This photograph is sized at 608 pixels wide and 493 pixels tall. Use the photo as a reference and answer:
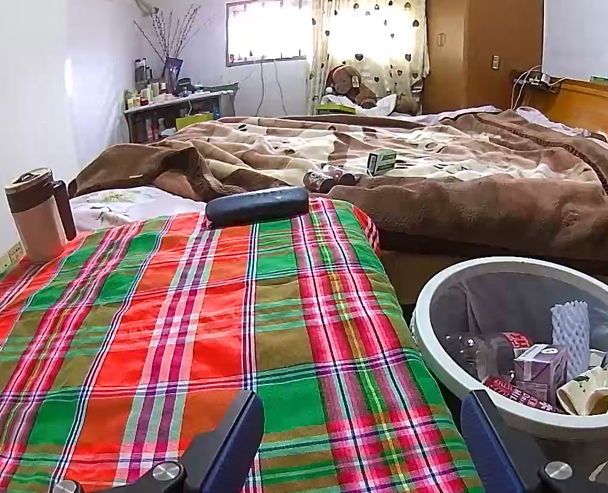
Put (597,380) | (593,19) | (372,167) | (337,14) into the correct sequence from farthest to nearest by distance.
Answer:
(337,14)
(593,19)
(372,167)
(597,380)

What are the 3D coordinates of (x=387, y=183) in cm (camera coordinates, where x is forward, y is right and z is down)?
(84.6, 18.8, -14.8)

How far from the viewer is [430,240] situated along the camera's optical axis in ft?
2.356

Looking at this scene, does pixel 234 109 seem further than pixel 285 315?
Yes

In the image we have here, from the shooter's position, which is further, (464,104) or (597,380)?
(464,104)

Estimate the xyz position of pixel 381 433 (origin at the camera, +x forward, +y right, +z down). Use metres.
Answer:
(0.195, 0.043, 0.108)

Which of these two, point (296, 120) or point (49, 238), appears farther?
point (296, 120)

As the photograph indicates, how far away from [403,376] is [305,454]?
0.293 ft

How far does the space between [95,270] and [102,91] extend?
210.1cm

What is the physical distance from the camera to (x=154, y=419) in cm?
22.0

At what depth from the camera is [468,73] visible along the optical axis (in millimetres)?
1888

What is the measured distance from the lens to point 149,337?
0.302 meters

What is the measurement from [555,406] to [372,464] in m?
0.185

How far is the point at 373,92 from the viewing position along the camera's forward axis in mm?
2603

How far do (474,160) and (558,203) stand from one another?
1.264 feet

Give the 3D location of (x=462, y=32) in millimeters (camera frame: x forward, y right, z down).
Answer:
(1822, 858, -1310)

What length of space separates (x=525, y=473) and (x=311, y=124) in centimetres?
172.2

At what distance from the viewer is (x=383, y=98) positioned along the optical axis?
254.8cm

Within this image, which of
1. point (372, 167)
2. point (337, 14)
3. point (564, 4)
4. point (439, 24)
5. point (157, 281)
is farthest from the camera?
point (337, 14)

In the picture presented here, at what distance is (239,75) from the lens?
8.673ft

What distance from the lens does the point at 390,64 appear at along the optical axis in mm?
2550

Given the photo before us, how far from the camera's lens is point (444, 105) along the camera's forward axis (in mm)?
2250

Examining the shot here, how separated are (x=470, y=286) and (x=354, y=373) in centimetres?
19.0
